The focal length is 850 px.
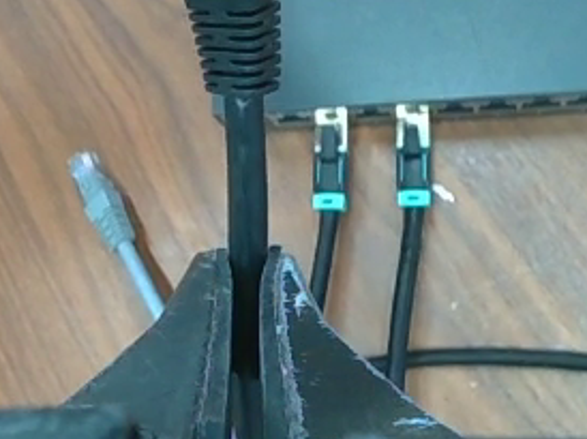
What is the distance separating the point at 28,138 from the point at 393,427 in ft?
0.985

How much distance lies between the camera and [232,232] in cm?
13.9

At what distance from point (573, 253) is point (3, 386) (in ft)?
0.723

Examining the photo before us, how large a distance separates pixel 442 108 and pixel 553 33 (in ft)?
0.145

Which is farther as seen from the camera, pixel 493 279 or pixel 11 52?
pixel 11 52

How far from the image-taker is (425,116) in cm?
29.6

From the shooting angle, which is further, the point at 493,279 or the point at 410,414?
the point at 493,279

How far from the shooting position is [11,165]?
13.76 inches

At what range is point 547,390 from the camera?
287mm

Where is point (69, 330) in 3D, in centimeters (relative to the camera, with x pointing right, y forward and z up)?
(-8.8, 33.0, -4.3)

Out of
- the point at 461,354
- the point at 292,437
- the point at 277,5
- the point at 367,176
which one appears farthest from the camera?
the point at 367,176

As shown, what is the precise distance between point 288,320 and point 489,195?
0.664ft

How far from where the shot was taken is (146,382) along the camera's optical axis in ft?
0.300

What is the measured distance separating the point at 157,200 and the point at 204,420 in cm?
25.4

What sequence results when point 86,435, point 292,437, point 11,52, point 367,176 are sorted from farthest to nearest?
point 11,52 > point 367,176 > point 292,437 > point 86,435

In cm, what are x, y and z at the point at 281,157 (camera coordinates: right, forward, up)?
(-0.5, 32.3, 2.4)

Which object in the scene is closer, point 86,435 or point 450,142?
point 86,435

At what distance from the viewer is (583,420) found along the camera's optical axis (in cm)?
28.3

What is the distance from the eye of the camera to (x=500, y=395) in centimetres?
29.0

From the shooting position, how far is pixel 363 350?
303 millimetres

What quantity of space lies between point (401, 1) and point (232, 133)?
0.181 metres

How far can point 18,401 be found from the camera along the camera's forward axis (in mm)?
329

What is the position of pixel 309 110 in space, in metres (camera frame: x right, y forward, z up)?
(0.005, 0.298, 0.039)
